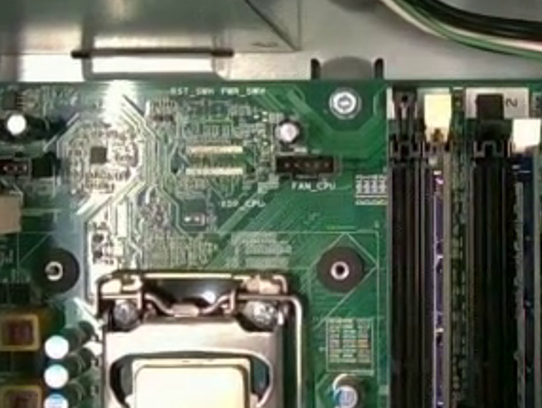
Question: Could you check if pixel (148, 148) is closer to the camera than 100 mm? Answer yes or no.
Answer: no

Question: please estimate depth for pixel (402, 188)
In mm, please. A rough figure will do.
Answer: Somewhere near 185 mm.

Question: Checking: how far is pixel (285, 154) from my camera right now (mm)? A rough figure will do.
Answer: The camera is 197 mm from pixel (285, 154).

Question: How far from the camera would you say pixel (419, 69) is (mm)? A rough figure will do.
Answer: That's 199 mm.

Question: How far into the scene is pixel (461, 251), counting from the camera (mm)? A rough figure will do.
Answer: I'd estimate 181 mm.

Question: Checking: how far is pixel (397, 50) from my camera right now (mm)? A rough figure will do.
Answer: Around 200 mm.

